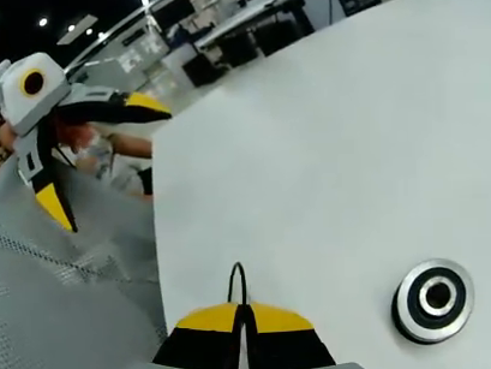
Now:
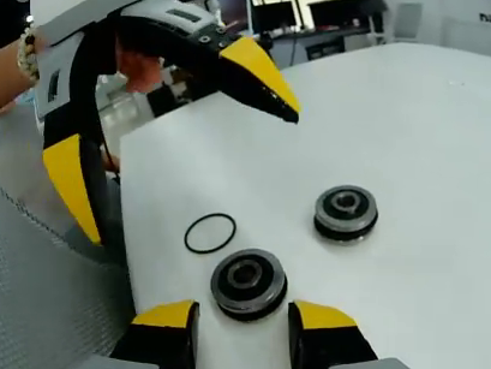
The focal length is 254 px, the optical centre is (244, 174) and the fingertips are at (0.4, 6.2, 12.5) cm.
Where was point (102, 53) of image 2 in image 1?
[51, 135]
